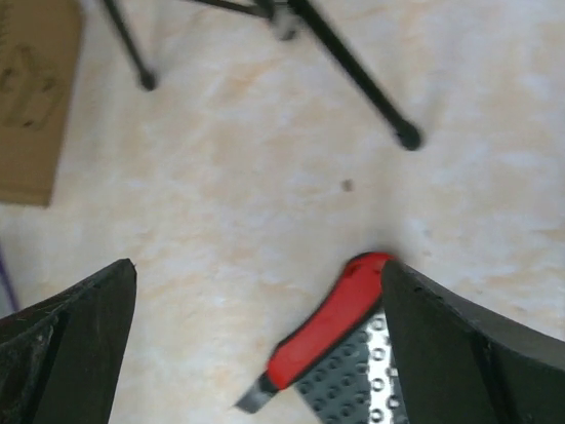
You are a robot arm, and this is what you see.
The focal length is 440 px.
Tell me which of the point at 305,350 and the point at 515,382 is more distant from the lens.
The point at 305,350
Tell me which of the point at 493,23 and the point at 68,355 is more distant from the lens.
The point at 493,23
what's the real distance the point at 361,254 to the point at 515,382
28.2 centimeters
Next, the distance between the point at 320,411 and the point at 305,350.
4.8 centimeters
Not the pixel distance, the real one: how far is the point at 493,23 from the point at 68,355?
37.3 centimeters
